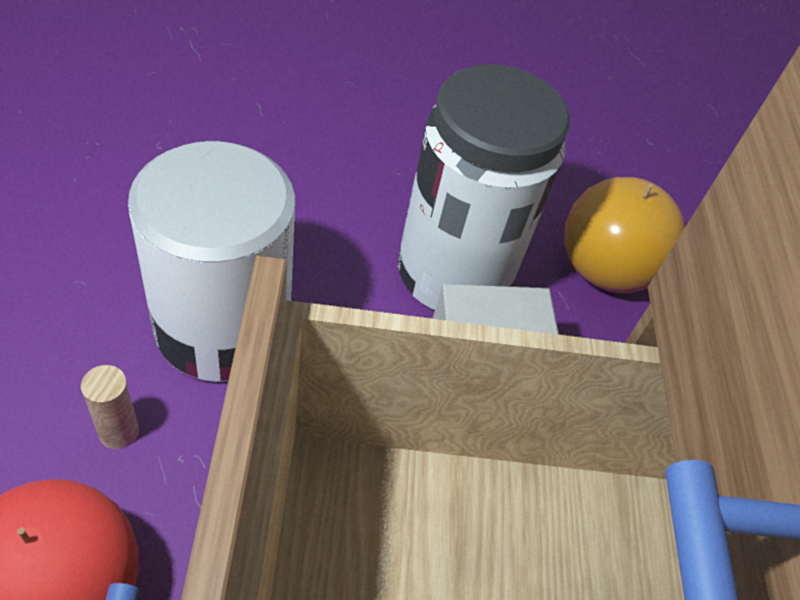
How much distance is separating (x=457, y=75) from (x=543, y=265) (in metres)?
0.157

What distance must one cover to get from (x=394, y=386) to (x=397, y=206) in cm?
19.1

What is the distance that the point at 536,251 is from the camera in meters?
0.517

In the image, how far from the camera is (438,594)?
37.0 centimetres

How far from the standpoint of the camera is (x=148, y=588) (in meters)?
0.364

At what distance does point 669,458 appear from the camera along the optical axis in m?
0.402

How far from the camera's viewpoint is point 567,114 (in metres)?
0.393

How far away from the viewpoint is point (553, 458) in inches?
16.11

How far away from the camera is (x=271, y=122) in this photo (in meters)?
0.556

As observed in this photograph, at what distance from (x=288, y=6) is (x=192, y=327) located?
0.351 metres

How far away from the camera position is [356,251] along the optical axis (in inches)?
19.58

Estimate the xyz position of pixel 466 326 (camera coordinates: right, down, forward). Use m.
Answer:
(0.027, 0.011, 0.332)

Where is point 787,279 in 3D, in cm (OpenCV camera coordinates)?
(10.3, -0.5, 21.3)

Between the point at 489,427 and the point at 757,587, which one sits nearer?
the point at 757,587

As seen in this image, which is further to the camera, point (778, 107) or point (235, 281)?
point (235, 281)

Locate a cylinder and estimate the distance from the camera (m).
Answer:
[110, 406], 0.367 m

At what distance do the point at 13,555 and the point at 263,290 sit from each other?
5.39 inches

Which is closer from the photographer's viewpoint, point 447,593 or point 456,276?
point 447,593
